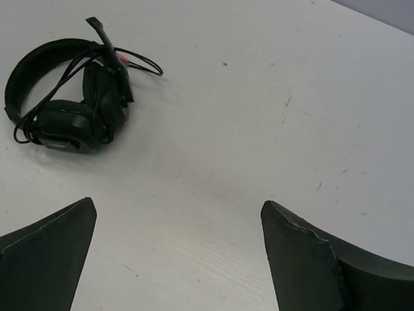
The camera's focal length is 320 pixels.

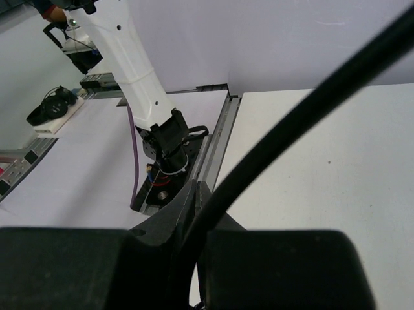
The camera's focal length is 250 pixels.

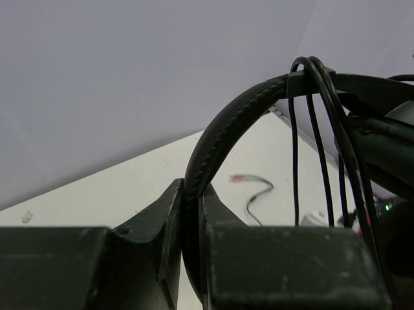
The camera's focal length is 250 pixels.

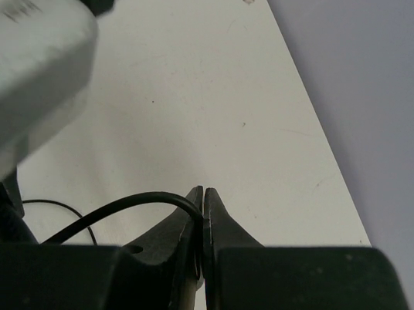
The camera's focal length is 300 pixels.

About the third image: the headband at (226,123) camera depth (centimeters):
11.1
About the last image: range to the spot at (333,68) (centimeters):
53.7
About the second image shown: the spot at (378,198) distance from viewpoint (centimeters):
40.0
